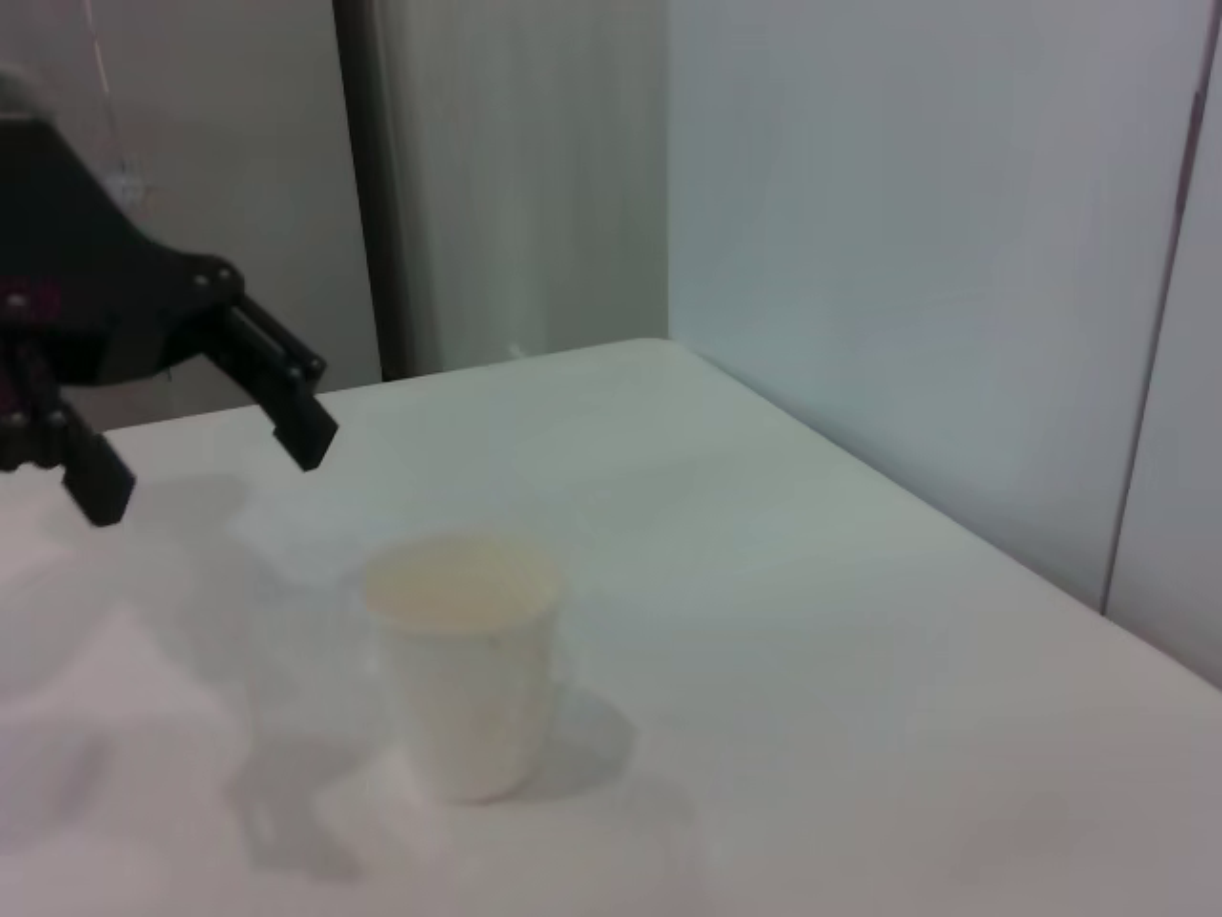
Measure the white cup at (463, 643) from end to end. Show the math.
Actual size ≈ 9.7 cm
Endpoints: (463, 535), (463, 801)
Apparent size = 801 − 535 = 266 px
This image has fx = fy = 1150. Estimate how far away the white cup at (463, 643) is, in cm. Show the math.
Depth = focal length × actual size ÷ apparent size = 1150 × 9.7 ÷ 266 = 41.9 cm
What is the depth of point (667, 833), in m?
0.417
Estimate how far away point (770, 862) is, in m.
0.405
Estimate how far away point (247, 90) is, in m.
1.896
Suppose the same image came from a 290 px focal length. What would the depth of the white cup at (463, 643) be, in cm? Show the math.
Depth = focal length × actual size ÷ apparent size = 290 × 9.7 ÷ 266 = 10.6 cm
